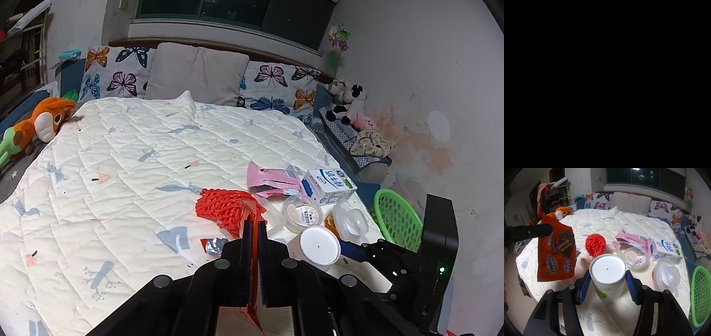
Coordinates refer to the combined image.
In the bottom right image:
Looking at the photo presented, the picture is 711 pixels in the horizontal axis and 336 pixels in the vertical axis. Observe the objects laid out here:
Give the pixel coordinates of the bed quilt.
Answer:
(633, 222)

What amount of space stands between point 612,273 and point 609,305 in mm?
88

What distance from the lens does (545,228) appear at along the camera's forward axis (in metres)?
0.087

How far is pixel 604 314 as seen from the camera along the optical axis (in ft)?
0.407

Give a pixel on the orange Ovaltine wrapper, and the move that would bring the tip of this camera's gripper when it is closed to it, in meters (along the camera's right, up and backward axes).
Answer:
(555, 250), offset (-0.089, 0.038, 0.017)

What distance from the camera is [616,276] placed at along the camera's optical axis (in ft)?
0.339

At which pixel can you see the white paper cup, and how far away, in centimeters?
[607,271], 11.0 centimeters

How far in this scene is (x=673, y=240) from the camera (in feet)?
0.937

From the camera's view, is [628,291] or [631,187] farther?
[631,187]

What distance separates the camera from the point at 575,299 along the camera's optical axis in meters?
0.063

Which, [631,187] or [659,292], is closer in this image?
[659,292]

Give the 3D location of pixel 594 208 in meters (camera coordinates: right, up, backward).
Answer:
(-0.229, 0.704, -1.161)

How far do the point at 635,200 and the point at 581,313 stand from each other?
1233mm

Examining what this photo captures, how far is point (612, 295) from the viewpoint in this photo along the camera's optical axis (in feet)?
0.392

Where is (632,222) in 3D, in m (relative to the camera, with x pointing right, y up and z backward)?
(0.133, 0.163, -0.408)

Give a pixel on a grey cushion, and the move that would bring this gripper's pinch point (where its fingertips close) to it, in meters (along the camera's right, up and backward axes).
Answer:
(631, 201), offset (0.321, 0.739, -0.805)

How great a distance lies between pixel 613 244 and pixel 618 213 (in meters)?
0.365

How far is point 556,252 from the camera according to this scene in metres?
0.115

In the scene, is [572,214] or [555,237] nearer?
[555,237]

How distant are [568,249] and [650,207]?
116.2cm

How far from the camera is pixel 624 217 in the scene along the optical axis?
44.7 cm
